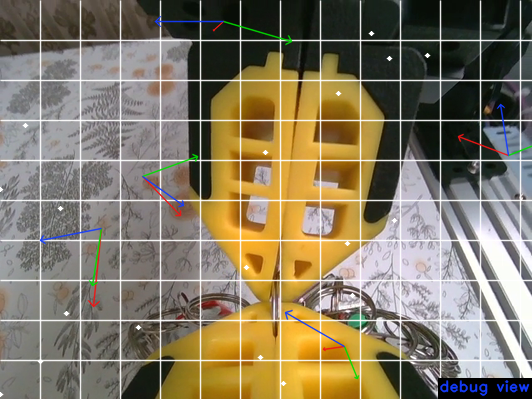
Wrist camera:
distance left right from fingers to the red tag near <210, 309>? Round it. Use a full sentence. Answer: Measured sideways from the fingers, the position of the red tag near <210, 309> is 0.05 meters left.
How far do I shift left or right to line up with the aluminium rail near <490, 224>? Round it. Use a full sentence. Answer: The off-center distance of the aluminium rail near <490, 224> from the gripper centerline is 0.21 meters right.
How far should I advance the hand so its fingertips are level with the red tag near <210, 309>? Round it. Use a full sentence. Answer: Counting only the direction the gripper points, the red tag near <210, 309> is ahead of the jaw tips by 0.14 meters.
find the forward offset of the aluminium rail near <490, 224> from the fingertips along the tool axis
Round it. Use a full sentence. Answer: The approach-axis offset between the TCP and the aluminium rail near <490, 224> is 0.20 meters.
